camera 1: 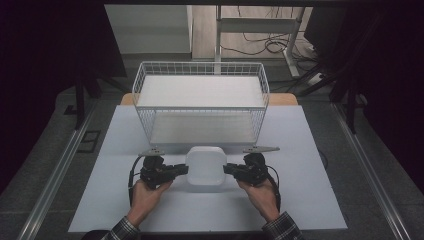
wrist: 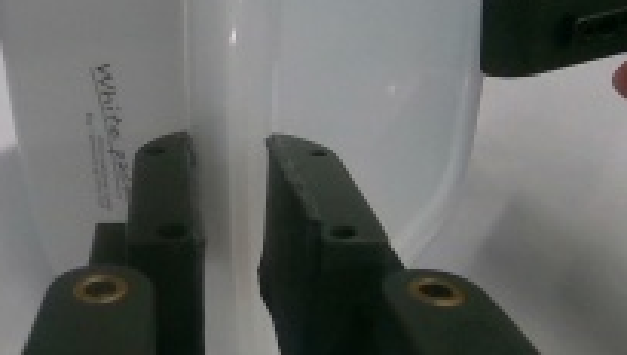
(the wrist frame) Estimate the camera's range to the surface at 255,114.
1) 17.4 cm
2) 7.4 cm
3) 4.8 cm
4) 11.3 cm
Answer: 4)
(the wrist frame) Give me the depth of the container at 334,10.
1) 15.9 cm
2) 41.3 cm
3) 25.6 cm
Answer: 1)
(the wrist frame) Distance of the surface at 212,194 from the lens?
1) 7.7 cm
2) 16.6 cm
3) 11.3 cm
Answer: 3)
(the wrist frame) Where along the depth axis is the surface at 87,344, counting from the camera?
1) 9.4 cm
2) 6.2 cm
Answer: 2)
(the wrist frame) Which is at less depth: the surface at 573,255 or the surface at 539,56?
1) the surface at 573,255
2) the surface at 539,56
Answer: 2)
